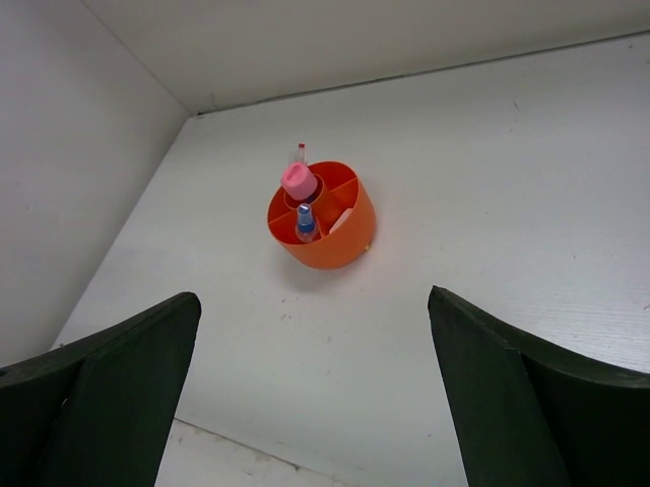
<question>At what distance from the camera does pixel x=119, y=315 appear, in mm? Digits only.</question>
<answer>780</answer>
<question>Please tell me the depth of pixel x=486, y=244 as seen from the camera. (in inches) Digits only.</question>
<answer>20.8</answer>
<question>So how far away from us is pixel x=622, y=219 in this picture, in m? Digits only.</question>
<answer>0.469</answer>
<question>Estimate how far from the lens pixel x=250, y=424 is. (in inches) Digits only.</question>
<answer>21.2</answer>
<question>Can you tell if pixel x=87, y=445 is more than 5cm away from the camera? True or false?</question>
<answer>True</answer>
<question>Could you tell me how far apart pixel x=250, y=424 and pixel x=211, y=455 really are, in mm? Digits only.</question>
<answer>68</answer>
